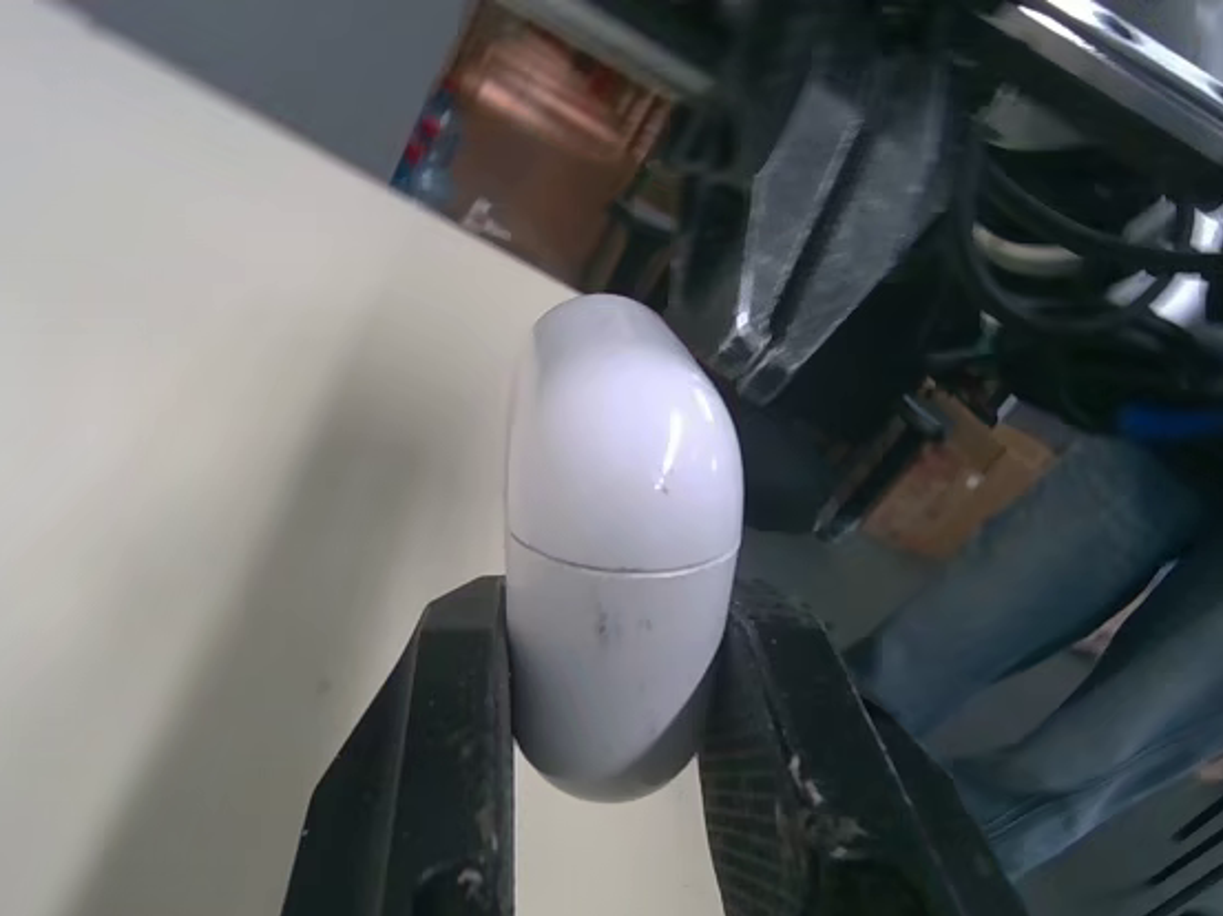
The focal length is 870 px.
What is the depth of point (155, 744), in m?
0.161
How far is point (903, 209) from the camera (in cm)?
9.2
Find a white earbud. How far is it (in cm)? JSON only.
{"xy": [624, 452], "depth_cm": 6.9}
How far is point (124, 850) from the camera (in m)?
0.143
